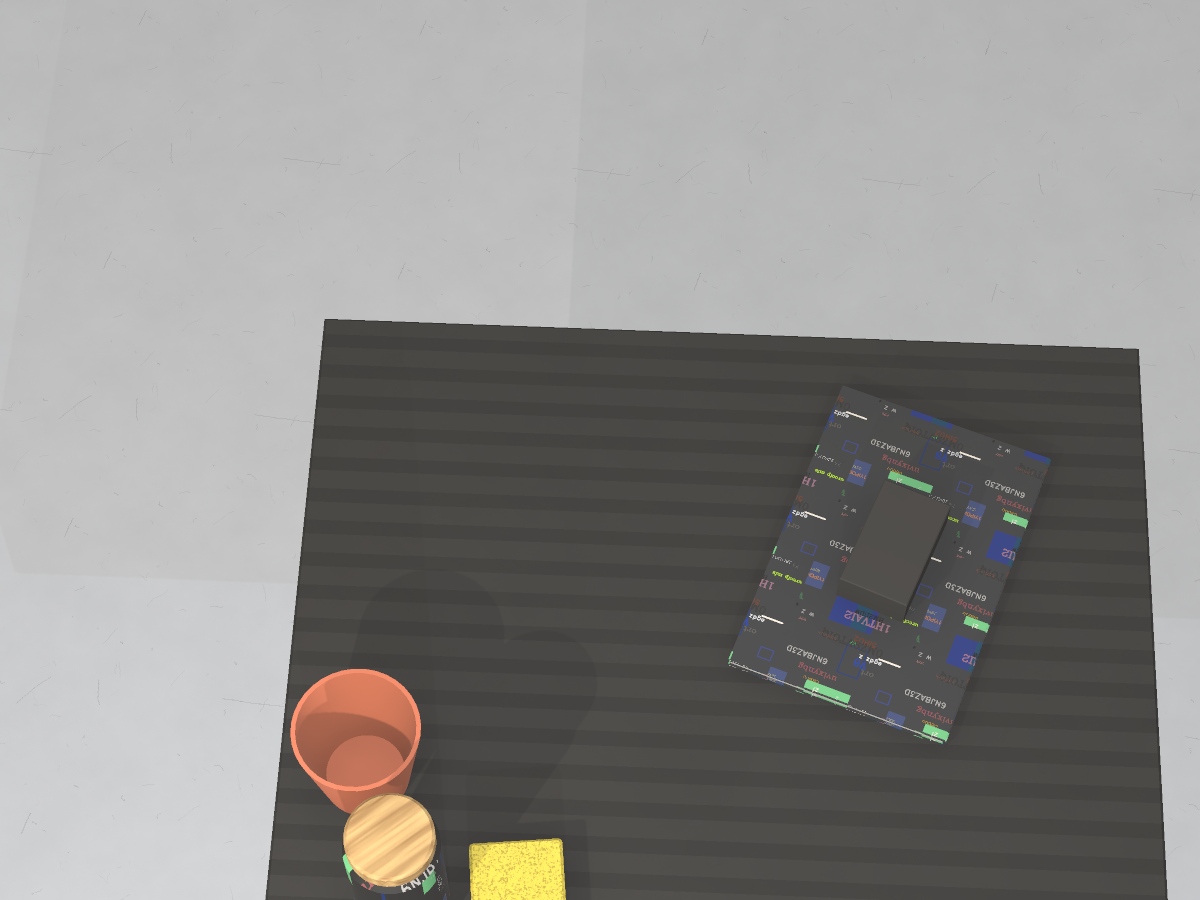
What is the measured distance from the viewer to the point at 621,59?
9.501ft

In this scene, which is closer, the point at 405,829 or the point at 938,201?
the point at 405,829

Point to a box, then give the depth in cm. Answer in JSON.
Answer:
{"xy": [893, 550], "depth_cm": 184.4}

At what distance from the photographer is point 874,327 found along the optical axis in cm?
274.8

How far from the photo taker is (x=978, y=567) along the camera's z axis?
1.87m

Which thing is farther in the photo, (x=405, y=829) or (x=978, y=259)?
(x=978, y=259)

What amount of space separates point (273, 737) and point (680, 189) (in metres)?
0.72

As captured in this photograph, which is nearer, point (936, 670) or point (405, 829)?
point (405, 829)

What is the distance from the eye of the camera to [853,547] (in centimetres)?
184.6

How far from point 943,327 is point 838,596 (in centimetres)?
93.4

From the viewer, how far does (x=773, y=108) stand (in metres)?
2.87

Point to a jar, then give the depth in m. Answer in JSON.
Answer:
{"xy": [394, 851], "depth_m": 1.642}

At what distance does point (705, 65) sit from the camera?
2.89m

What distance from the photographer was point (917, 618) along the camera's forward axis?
1854 mm

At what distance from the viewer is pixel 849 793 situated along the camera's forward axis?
5.927 feet

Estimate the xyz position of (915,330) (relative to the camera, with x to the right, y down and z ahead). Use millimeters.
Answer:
(320, -121, 2746)

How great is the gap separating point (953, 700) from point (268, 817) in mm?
896

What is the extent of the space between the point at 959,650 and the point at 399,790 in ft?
1.29

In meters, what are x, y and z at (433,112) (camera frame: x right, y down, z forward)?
(-0.176, -0.358, 2.866)
